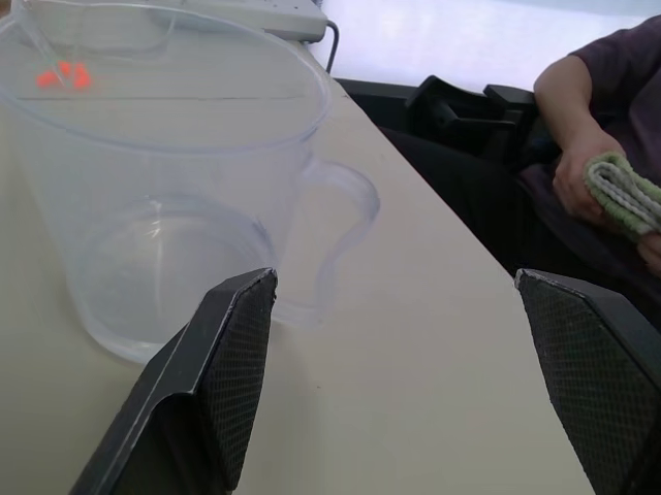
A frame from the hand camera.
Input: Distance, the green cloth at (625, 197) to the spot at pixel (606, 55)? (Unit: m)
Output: 0.397 m
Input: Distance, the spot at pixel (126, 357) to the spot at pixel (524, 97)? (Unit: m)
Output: 0.863 m
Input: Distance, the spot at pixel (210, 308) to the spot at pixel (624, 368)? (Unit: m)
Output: 0.067 m
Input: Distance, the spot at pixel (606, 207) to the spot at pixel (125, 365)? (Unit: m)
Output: 0.561 m
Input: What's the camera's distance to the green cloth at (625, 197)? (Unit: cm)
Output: 48.2 cm
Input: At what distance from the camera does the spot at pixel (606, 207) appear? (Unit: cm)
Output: 50.4 cm
